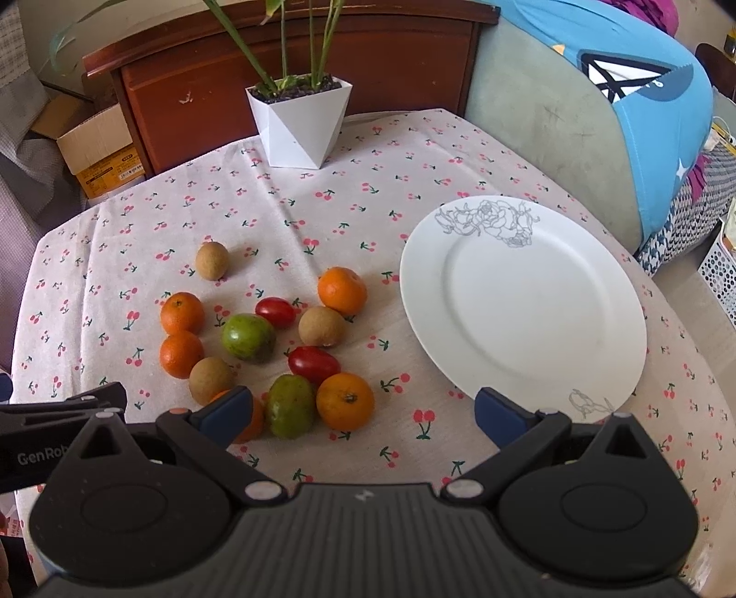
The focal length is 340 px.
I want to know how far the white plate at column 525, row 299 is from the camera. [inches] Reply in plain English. The distance between the lens and the white plate at column 525, row 299 is 9.2 inches.
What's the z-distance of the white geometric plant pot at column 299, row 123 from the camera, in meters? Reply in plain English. In this image, the depth of the white geometric plant pot at column 299, row 123 is roughly 0.281 meters.
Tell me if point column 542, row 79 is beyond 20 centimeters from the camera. yep
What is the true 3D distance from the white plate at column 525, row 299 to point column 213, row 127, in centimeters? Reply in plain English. The straight-line distance between the white plate at column 525, row 299 and point column 213, row 127 is 36.5 centimeters.
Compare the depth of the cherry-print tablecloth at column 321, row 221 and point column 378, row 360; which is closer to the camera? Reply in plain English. Looking at the cherry-print tablecloth at column 321, row 221 and point column 378, row 360, what sits nearer the lens is point column 378, row 360.
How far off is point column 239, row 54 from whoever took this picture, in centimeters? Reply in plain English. Point column 239, row 54 lies at roughly 26.8 centimeters from the camera.
